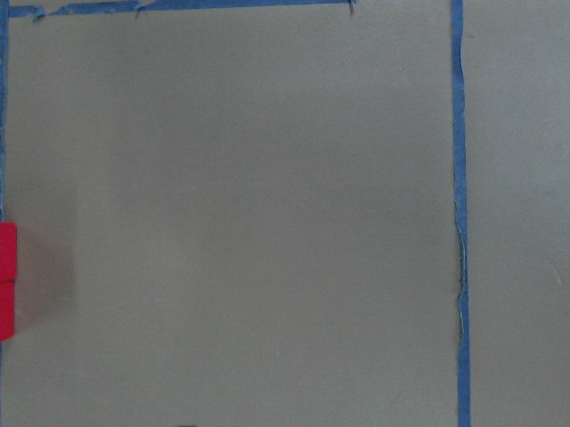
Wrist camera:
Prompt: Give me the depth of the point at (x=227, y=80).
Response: 35.4cm

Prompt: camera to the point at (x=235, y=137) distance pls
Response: 35.2cm

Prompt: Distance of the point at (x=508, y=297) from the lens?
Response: 33.5cm

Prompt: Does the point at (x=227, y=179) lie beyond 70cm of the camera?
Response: nope

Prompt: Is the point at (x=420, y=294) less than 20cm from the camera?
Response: nope

